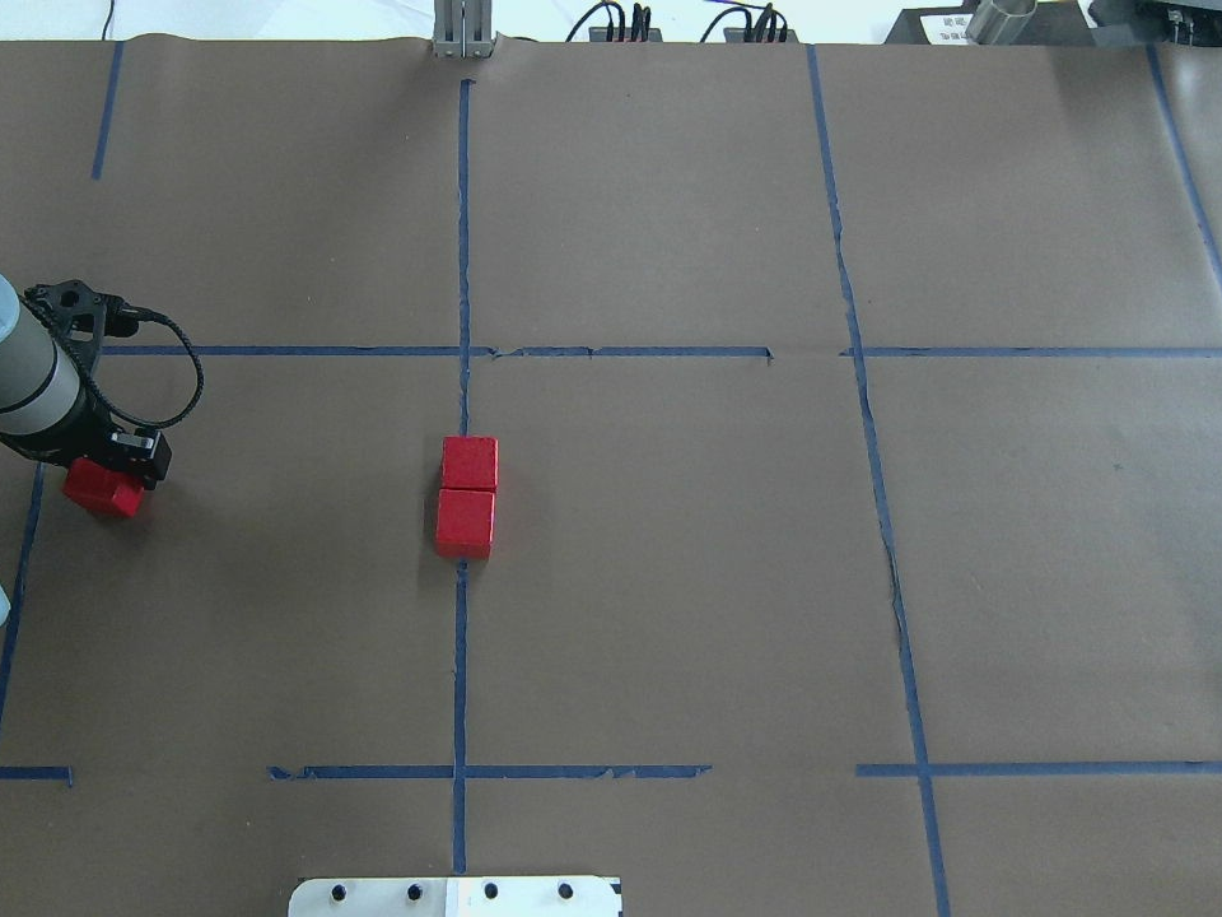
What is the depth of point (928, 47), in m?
1.042
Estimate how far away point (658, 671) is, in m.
0.788
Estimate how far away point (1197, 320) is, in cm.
91.5
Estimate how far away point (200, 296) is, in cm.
91.8
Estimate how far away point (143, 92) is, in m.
0.996
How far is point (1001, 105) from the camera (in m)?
1.020
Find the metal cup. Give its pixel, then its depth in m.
(994, 22), 1.076 m
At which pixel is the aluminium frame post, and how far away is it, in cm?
(461, 28), 99.2 cm
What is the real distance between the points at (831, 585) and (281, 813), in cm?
52.6
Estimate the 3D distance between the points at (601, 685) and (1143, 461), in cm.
57.1
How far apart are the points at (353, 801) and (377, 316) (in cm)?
46.2
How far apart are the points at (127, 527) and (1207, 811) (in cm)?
97.4
